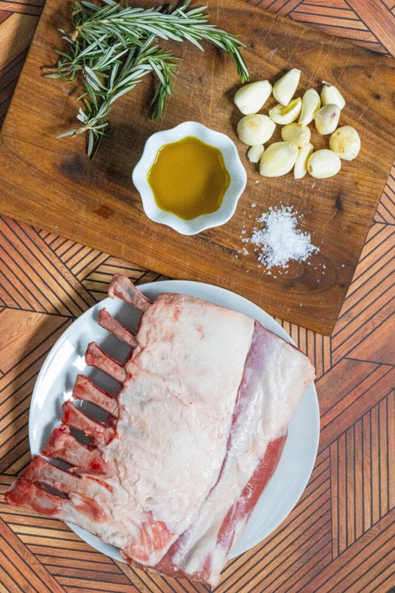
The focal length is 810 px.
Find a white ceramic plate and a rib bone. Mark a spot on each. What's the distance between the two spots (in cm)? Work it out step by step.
White ceramic plate: at (74, 363), depth: about 61.1 cm
Rib bone: at (74, 452), depth: about 57.6 cm
Offset across the image: about 6.0 cm
Depth offset = 61.1 - 57.6 = 3.5 cm
Distance = sqrt(offset across the image^2 + depth offset^2) = sqrt(6.0^2 + 3.5^2) = 6.9 cm
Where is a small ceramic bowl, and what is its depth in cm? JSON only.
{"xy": [229, 164], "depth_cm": 59.7}
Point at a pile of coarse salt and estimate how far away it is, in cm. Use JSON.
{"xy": [281, 238], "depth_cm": 62.3}
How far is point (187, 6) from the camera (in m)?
0.618
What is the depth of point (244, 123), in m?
0.617
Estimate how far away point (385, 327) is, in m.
0.656
